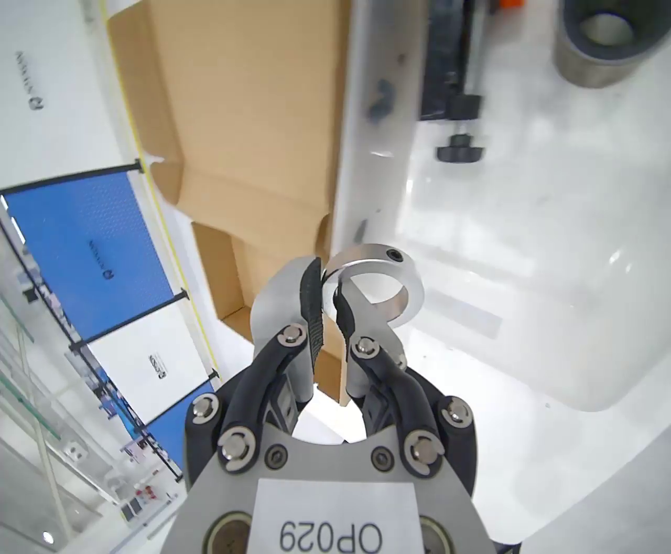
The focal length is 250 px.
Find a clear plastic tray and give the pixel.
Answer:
(378, 131)

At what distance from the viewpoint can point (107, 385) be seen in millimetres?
2416

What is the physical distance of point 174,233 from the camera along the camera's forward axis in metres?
2.070

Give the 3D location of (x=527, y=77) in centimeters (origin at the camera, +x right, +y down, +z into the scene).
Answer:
(14.0, -13.7, 15.7)

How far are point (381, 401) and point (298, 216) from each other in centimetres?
21.8

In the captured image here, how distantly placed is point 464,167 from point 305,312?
18.9 cm

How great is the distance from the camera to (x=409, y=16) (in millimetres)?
149

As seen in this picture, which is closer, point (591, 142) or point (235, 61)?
point (591, 142)

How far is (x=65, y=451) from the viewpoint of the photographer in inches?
129.90

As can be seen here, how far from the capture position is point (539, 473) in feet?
0.899

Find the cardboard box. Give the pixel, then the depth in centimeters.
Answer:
[237, 104], 25.3 centimeters

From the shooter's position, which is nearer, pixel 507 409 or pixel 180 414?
pixel 507 409

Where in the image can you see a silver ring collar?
[411,297]

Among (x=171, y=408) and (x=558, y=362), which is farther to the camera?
(x=171, y=408)

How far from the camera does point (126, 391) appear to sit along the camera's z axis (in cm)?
246.0

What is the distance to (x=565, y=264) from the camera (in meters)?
0.187

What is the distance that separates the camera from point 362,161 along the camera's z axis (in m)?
0.176

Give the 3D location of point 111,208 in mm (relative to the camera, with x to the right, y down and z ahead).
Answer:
(-1627, -541, 1866)

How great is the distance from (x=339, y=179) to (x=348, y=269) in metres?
0.075

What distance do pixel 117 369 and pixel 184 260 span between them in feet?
4.250
